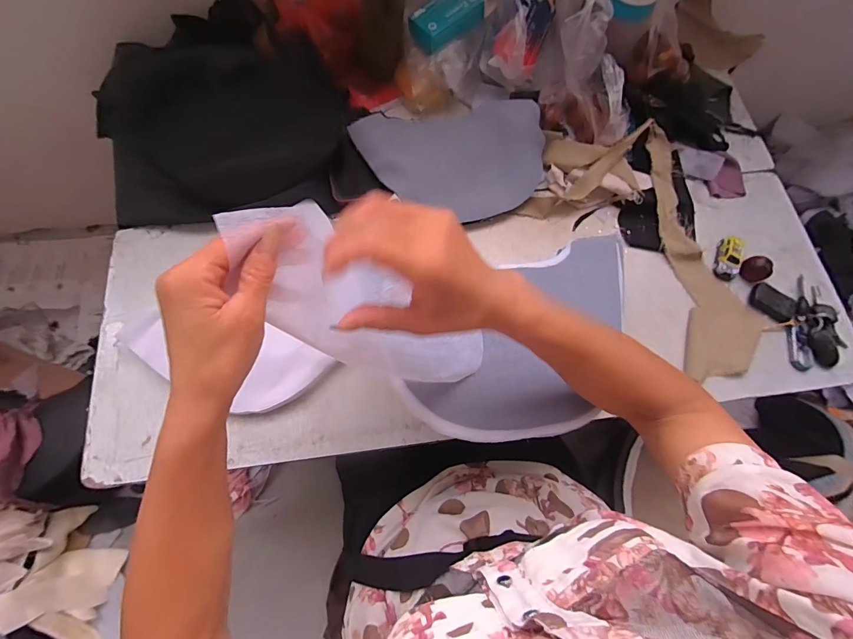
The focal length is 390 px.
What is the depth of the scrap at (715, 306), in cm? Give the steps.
Edge pixels: (653, 124), (700, 384)
Real size: about 37.8 cm
Size in pixels = sqrt((700 - 653)^2 + (384 - 124)^2) = 264 px
Depth = focal length * real size / size in pixels = 390 * 37.8 / 264 = 55.8 cm
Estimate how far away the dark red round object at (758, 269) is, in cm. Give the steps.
Edge pixels: (738, 270), (773, 270)
Real size: about 4.8 cm
Size in pixels = 773 - 738 = 35 px
Depth = focal length * real size / size in pixels = 390 * 4.8 / 35 = 53.5 cm
